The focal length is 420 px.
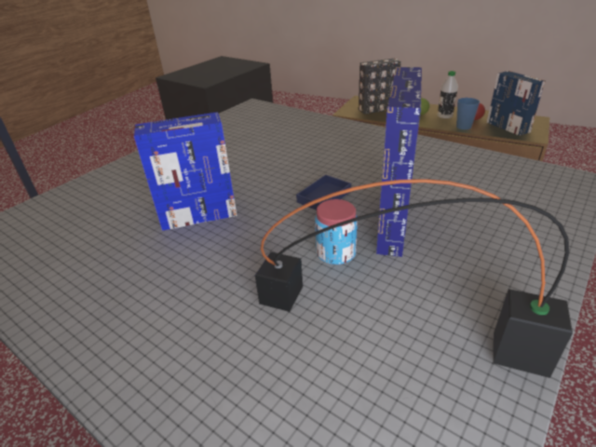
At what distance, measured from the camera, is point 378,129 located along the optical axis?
4.173 ft

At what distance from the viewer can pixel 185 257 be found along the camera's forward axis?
2.692ft

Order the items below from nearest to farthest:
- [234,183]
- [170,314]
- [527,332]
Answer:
1. [527,332]
2. [170,314]
3. [234,183]

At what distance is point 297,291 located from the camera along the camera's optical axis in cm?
70.8

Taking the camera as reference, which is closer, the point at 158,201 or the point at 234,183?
the point at 158,201

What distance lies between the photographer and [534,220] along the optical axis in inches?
33.89

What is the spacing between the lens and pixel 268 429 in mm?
531

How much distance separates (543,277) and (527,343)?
9.4 cm

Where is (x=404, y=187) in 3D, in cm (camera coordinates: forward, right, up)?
(70.1, 18.0, 6.0)

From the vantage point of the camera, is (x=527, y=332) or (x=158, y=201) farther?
(x=158, y=201)

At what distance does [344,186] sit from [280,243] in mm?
247

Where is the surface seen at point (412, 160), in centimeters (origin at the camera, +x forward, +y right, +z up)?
(67.0, 18.4, 10.1)

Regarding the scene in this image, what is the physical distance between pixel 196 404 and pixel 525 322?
444mm

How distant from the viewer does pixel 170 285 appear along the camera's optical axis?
29.83 inches

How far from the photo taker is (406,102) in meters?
0.640

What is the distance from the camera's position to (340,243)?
2.442ft

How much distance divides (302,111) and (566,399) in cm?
132.3

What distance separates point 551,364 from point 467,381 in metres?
0.109

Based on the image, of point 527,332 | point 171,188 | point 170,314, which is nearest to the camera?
point 527,332

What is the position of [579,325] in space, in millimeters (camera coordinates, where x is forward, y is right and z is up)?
(1647, 1114, -403)

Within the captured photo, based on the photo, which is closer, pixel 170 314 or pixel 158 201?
pixel 170 314

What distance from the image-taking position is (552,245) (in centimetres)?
79.3

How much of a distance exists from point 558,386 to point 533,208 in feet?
0.928
